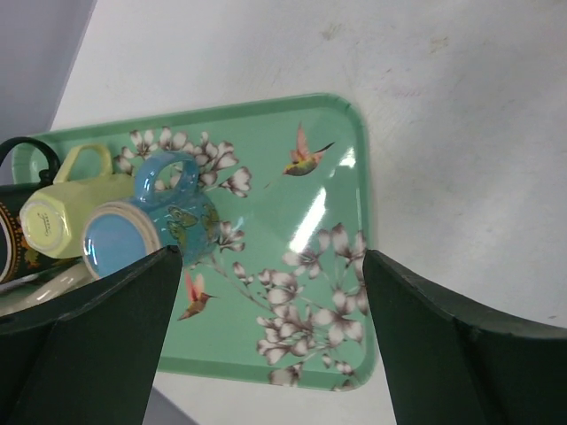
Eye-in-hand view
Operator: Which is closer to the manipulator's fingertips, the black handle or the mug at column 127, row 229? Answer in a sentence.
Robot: Of the mug at column 127, row 229 and the black handle, the fingertips are closer to the mug.
